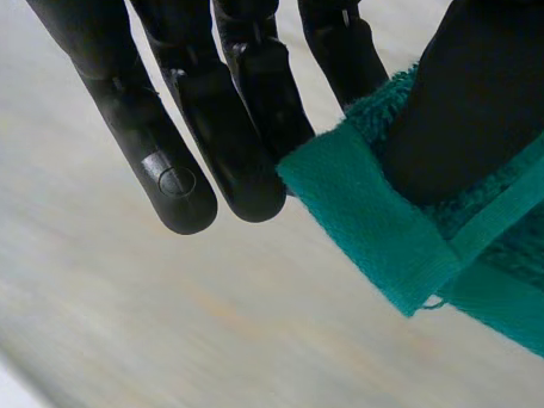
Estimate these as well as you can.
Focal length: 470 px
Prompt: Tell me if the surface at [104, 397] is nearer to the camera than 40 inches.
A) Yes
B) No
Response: A)

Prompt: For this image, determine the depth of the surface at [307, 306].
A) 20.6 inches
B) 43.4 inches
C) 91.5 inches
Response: A)

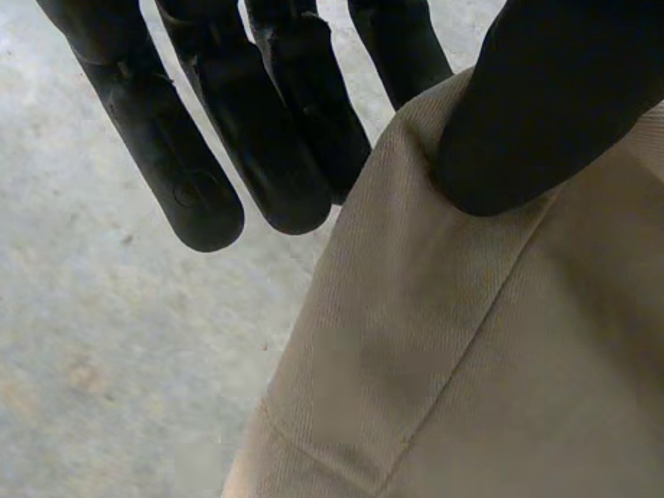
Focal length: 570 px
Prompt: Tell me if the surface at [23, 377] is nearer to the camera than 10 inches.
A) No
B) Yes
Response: A)

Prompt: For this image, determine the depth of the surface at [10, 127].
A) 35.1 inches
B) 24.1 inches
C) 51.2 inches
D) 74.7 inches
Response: B)

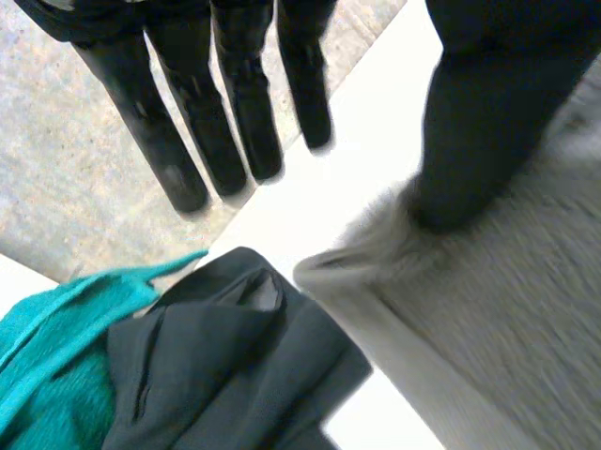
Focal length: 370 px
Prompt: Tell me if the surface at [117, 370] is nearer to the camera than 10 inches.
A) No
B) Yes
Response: B)

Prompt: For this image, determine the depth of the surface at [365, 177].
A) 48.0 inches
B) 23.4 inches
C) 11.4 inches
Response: C)

